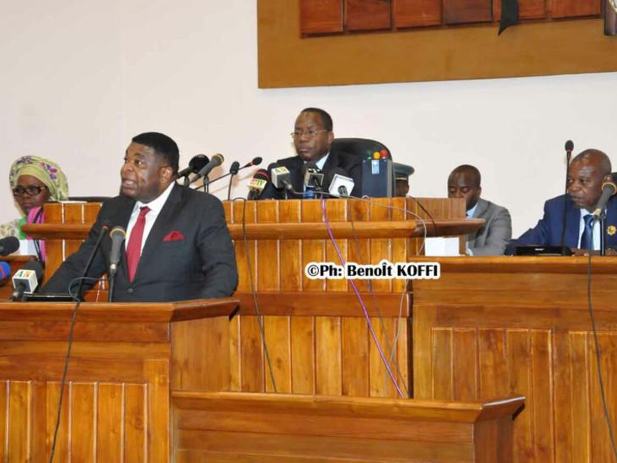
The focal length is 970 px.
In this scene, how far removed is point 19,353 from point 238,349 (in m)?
1.33

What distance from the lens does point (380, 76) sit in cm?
701

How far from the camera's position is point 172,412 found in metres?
3.02

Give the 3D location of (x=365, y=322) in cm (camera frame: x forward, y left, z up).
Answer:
(418, -25, -39)

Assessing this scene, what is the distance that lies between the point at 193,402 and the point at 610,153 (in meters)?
4.48

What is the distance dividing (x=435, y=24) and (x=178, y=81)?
206 cm

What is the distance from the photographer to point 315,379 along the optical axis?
166 inches

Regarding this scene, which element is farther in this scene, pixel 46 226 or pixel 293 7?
pixel 293 7

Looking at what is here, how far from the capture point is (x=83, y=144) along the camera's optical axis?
25.4 ft

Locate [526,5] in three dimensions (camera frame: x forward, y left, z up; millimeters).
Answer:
(6633, -1484, 1539)

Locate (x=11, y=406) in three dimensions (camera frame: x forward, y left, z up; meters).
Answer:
(3.13, 0.96, -0.56)

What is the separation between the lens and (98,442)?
3053 mm

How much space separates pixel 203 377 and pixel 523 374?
4.33ft

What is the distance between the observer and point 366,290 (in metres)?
4.19

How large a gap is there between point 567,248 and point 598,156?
0.91 meters

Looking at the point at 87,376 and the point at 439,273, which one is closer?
the point at 87,376

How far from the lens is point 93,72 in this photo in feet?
25.4

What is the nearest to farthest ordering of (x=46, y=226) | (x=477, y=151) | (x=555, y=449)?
(x=555, y=449)
(x=46, y=226)
(x=477, y=151)

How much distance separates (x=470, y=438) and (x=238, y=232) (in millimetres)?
1850

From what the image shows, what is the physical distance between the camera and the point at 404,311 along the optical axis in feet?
13.5

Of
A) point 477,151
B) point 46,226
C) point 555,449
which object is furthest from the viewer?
point 477,151

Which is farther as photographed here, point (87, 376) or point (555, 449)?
point (555, 449)

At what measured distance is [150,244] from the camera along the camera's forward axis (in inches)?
157
